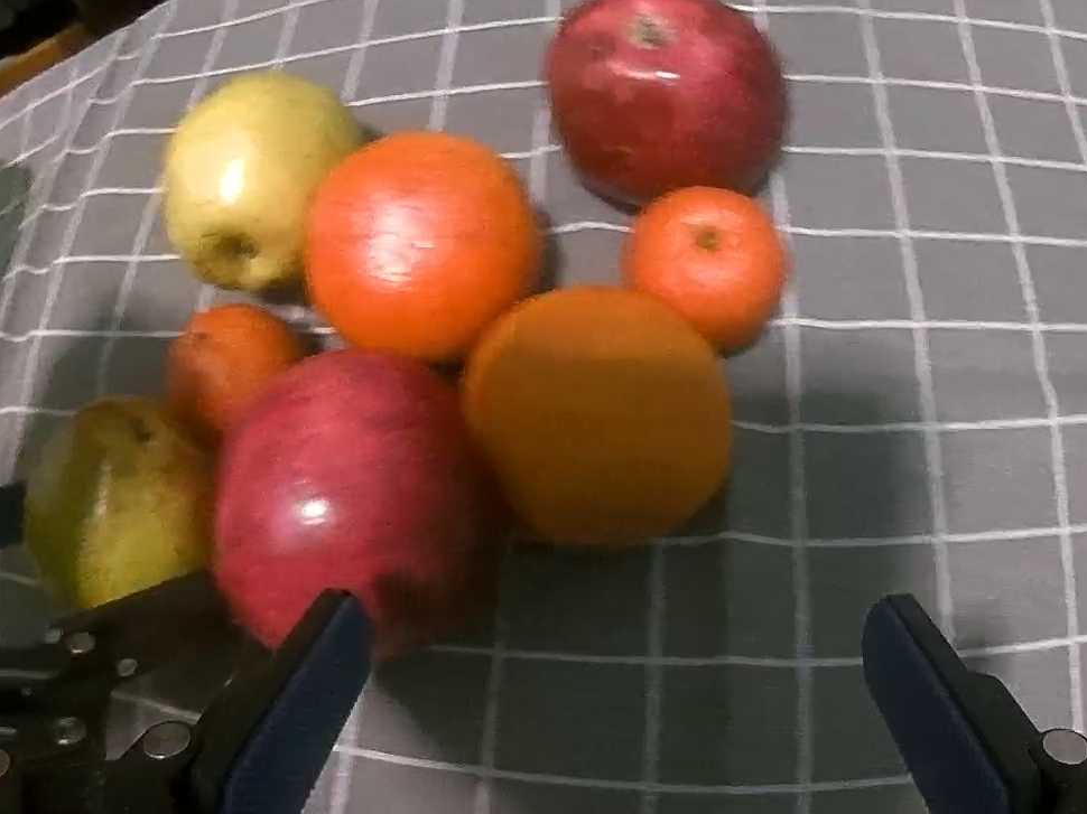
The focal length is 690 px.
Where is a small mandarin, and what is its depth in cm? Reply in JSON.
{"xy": [707, 261], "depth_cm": 16.4}
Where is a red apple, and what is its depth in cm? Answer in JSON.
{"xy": [343, 490], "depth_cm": 12.5}
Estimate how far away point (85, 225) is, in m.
0.220
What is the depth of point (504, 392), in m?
0.147
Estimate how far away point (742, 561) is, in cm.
17.6
